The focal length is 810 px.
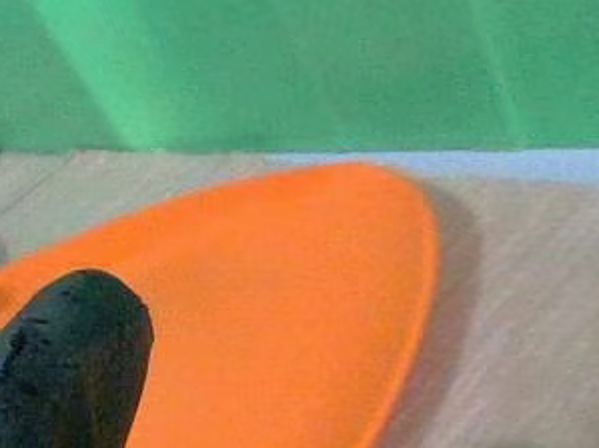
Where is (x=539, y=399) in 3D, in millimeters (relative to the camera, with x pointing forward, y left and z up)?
(185, -57, -41)

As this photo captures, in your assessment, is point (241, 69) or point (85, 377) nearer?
point (85, 377)

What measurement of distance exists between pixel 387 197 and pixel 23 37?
0.270m

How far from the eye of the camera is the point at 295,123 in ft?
1.151

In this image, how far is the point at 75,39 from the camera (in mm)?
419

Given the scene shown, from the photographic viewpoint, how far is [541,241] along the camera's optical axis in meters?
0.230

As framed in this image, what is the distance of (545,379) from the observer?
189 mm

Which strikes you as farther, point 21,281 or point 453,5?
point 21,281

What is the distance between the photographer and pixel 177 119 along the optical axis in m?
0.409

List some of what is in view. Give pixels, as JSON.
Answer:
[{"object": "orange plate", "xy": [219, 323]}]

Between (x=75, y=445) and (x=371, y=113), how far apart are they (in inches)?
10.00

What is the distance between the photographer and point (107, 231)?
0.346m

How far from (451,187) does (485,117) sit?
0.029 m

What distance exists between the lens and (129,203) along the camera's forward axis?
1.291 ft

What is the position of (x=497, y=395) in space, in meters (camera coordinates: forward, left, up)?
(0.192, -0.048, -0.042)

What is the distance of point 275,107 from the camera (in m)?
0.353

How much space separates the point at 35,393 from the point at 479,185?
0.699 feet

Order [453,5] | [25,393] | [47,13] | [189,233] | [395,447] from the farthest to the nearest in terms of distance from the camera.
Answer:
[47,13] → [189,233] → [453,5] → [395,447] → [25,393]
